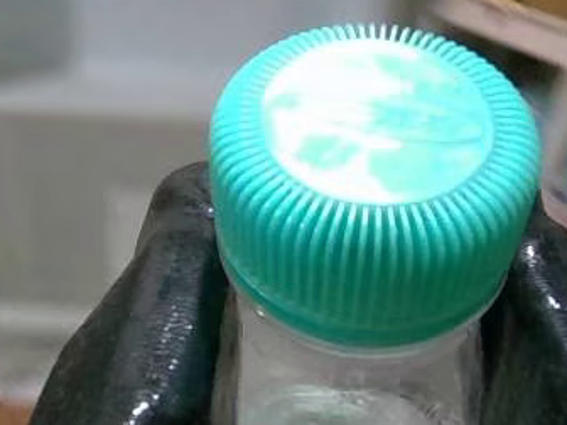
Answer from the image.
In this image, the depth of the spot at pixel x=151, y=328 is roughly 6.3 cm.
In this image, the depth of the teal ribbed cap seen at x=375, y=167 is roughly 6.3 cm.
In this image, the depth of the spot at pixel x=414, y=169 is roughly 6.3 cm.
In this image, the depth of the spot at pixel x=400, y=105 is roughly 6.9 cm.
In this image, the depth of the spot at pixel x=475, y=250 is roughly 6.2 cm.
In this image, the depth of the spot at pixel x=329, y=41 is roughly 7.5 cm.
